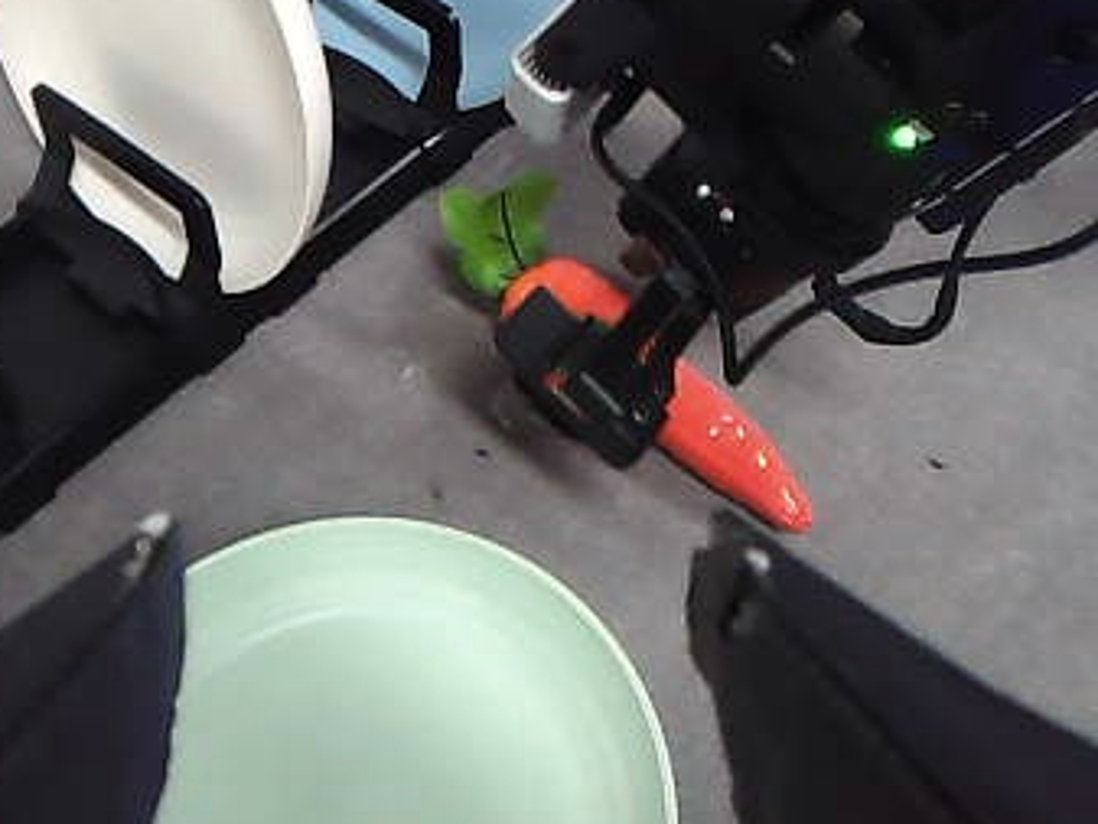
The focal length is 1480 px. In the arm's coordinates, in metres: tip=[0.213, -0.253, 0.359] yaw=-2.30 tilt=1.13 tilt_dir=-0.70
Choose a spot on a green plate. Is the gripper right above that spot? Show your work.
Green plate: pixel (405, 802)
Where the gripper would land: below the image
Offset right in the image ≈ -0.035 m
Offset up in the image ≈ 0.131 m
Image right, in the arm's axes = (cos(yaw), sin(yaw)) = (cos(-2.30), sin(-2.30)) = (-0.666, -0.746)
Image up, in the arm's axes = (-sin(yaw), cos(yaw)) = (0.746, -0.666)
Move = offset right × image right + offset up × image up = -0.035 × (-0.666, -0.746) + 0.131 × (0.746, -0.666) = (0.121, -0.061) m
Goal = tip + move = (0.213, -0.253) + (0.121, -0.061) = (0.334, -0.314) m
Distance to move = √(0.121² + (-0.061)²) = 0.136 m
Lined up (within 0.02 m)? 0.136 ≥ 0.02, so no
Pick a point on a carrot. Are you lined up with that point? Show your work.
Carrot: pixel (682, 412)
Where the gripper would land: below the image
Offset right in the image ≈ 0.066 m
Offset up in the image ≈ 0.260 m
Image right, in the arm's axes = (cos(yaw), sin(yaw)) = (cos(-2.30), sin(-2.30)) = (-0.666, -0.746)
Image up, in the arm's axes = (-sin(yaw), cos(yaw)) = (0.746, -0.666)
Move = offset right × image right + offset up × image up = 0.066 × (-0.666, -0.746) + 0.260 × (0.746, -0.666) = (0.150, -0.222) m
Goal = tip + move = (0.213, -0.253) + (0.150, -0.222) = (0.363, -0.475) m
Distance to move = √(0.150² + (-0.222)²) = 0.268 m
Lined up (within 0.02 m)? 0.268 ≥ 0.02, so no
